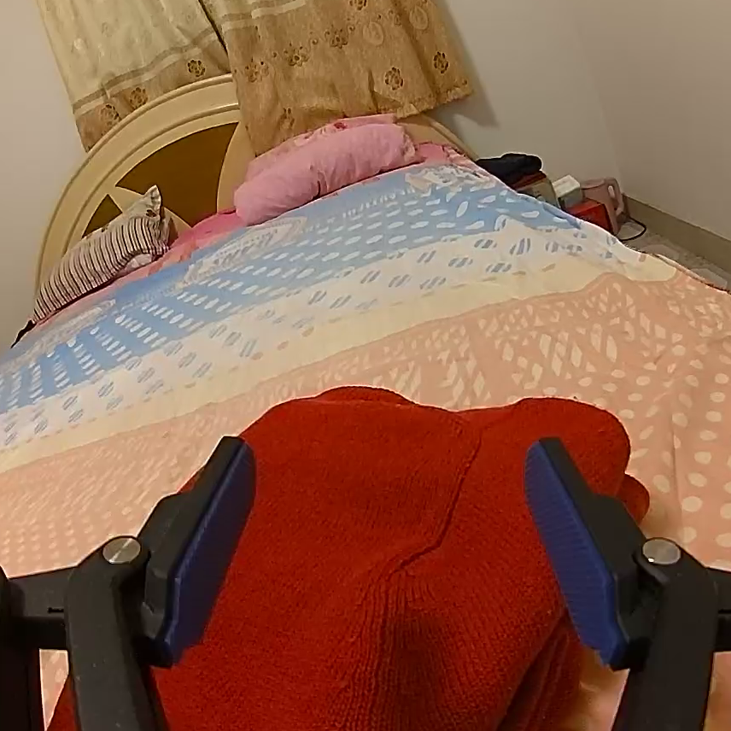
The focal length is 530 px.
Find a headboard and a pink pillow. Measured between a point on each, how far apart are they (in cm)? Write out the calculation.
Headboard: at (184, 143), depth: about 186.0 cm
Pink pillow: at (350, 154), depth: about 145.1 cm
Offset in the image plane: about 70.7 cm
Depth offset = 186.0 - 145.1 = 40.9 cm
Distance = sqrt(offset in the image plane^2 + depth offset^2) = sqrt(70.7^2 + 40.9^2) = 81.7 cm
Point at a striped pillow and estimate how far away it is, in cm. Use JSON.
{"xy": [104, 254], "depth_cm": 171.7}
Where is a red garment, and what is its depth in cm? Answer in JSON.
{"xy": [383, 670], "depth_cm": 11.3}
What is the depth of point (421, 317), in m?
0.499
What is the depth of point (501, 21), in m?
1.807
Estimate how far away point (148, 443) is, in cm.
46.0
